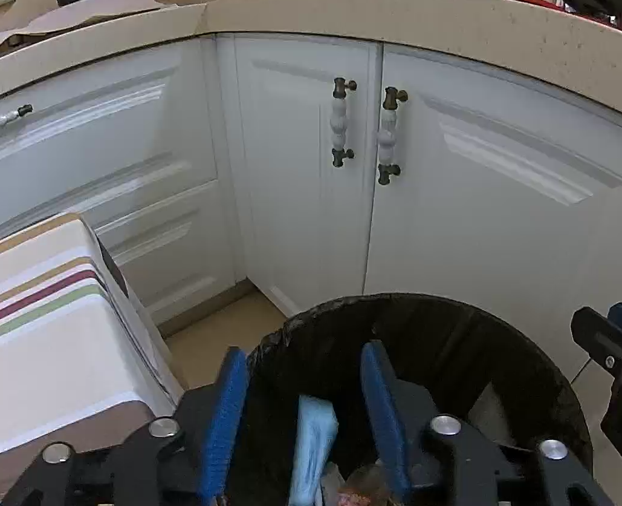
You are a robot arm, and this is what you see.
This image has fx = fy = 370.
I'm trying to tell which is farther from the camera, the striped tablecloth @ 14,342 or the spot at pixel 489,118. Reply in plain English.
Comparing the striped tablecloth @ 14,342 with the spot at pixel 489,118, the object at greater depth is the spot at pixel 489,118.

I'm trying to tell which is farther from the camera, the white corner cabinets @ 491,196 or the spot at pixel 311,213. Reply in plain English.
Comparing the white corner cabinets @ 491,196 with the spot at pixel 311,213, the object at greater depth is the spot at pixel 311,213.

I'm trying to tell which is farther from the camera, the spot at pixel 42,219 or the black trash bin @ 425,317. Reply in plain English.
Comparing the spot at pixel 42,219 with the black trash bin @ 425,317, the object at greater depth is the spot at pixel 42,219.

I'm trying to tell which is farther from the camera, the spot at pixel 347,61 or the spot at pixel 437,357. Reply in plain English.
Comparing the spot at pixel 347,61 with the spot at pixel 437,357, the object at greater depth is the spot at pixel 347,61.

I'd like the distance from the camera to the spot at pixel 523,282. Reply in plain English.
The picture puts the spot at pixel 523,282 at a depth of 34.9 cm.

